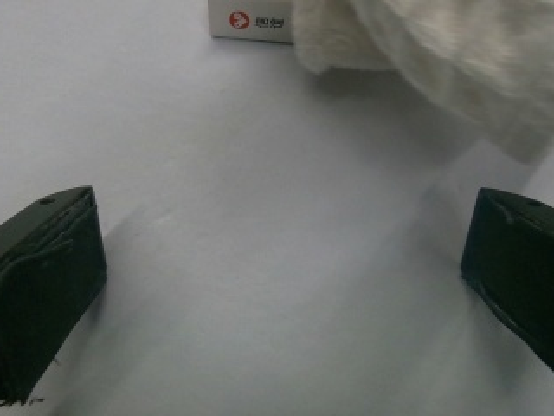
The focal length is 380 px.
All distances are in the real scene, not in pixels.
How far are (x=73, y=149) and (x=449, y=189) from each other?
11.1cm

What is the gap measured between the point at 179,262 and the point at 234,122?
0.046 metres

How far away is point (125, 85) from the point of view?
11.9 cm

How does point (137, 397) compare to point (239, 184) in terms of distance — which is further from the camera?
point (239, 184)

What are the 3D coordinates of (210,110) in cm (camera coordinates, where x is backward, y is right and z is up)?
(-11.7, -2.1, 3.1)

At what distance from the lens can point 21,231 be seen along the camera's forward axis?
0.207ft

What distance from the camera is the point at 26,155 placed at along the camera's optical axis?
108 mm

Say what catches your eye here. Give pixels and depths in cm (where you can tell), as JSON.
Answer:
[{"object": "cloth", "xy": [482, 61]}, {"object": "book", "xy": [251, 19], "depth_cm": 12.2}]

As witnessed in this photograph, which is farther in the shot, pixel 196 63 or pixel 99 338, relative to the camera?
pixel 196 63

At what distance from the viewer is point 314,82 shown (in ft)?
0.404

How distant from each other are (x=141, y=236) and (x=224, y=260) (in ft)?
0.077

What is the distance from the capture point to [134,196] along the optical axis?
10.4 centimetres

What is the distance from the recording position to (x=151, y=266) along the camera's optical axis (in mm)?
97

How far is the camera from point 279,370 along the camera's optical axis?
8.9cm

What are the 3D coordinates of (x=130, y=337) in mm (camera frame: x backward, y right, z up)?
(-90, -36, -31)

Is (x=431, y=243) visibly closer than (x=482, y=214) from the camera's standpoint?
No

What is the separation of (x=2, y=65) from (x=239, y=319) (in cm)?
11.4

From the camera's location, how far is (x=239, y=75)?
0.123 meters
